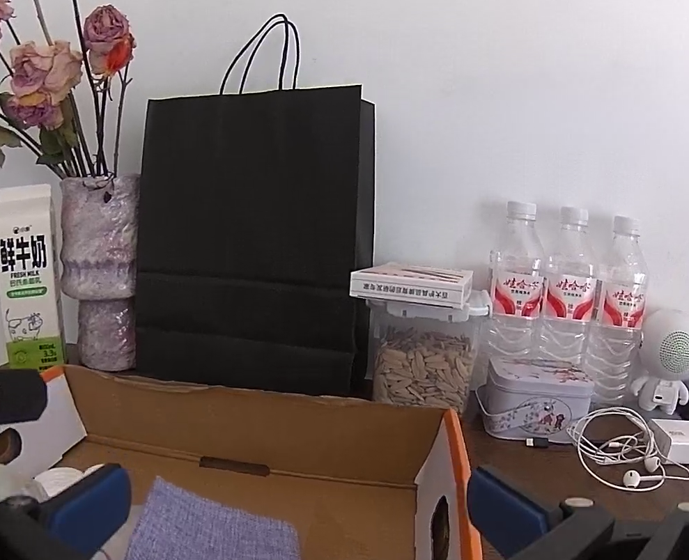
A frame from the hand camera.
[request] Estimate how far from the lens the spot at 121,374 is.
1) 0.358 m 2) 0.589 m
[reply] 2) 0.589 m
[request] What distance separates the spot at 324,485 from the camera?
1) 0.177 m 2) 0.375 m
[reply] 2) 0.375 m
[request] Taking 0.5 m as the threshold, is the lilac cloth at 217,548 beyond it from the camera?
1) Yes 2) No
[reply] 2) No
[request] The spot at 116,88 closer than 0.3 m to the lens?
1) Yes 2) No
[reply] 2) No
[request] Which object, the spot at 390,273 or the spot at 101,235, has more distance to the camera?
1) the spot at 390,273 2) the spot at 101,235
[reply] 2) the spot at 101,235
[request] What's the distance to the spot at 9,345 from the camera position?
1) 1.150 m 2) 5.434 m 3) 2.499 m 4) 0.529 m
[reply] 4) 0.529 m
